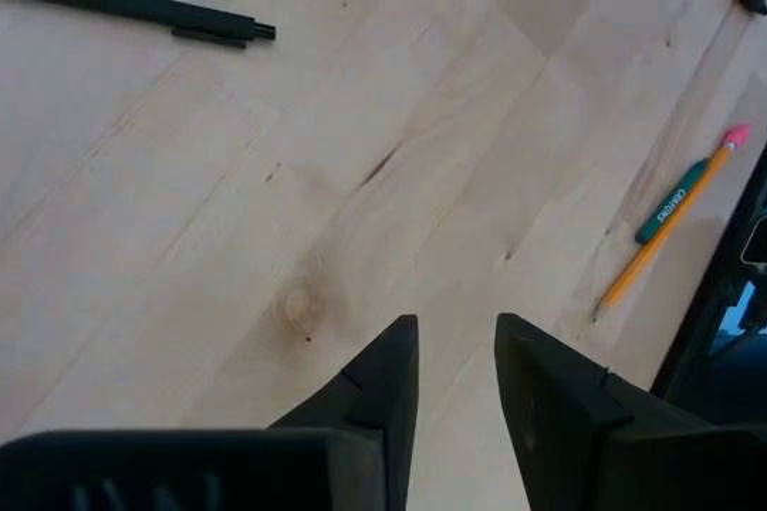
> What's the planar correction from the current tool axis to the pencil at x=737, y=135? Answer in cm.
22.9 cm right and 2.7 cm up
